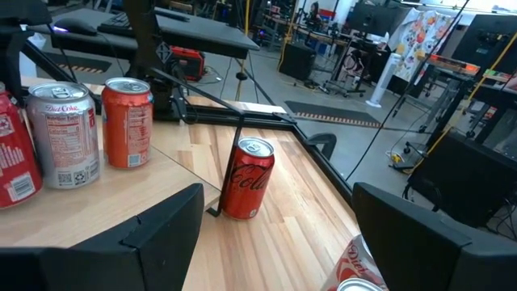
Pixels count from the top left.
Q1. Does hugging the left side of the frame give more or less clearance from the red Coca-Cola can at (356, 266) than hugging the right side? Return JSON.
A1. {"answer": "more"}

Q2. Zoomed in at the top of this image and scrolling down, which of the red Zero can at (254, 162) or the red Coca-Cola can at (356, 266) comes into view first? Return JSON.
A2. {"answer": "the red Zero can"}

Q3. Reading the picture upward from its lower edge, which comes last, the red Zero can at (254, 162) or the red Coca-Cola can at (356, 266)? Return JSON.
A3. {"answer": "the red Zero can"}

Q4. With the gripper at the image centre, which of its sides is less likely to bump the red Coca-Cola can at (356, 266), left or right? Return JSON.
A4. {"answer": "left"}

